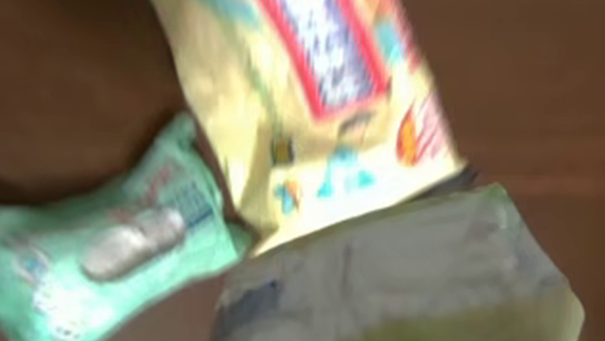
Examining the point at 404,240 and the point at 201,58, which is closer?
the point at 404,240

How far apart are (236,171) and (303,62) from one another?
0.064 meters

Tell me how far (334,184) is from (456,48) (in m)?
0.164

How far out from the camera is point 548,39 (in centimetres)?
44.2

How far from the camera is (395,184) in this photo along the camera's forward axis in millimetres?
312

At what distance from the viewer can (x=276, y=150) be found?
307 mm

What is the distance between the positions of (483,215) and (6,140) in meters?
0.273

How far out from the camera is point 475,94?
40.8 centimetres

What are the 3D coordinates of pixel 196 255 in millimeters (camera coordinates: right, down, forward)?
(-47, 38, 292)

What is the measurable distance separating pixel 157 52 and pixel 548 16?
0.289m

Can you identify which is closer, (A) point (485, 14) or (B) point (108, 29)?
(B) point (108, 29)

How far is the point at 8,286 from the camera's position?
0.860ft

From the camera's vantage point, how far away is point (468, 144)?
0.400 meters

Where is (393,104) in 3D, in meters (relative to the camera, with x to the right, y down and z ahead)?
(0.044, -0.032, 0.298)

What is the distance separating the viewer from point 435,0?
15.97 inches

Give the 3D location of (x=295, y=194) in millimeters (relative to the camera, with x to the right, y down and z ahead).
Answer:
(-2, 11, 301)

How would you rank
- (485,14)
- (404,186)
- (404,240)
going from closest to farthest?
(404,240)
(404,186)
(485,14)

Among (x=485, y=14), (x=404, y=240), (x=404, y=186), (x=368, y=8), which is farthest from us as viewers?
(x=485, y=14)

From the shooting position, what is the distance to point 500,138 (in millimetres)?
411

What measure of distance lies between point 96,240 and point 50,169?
53 mm

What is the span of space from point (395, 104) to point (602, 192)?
234 mm

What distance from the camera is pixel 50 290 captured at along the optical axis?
0.265m

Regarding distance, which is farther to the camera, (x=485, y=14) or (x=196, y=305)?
(x=485, y=14)
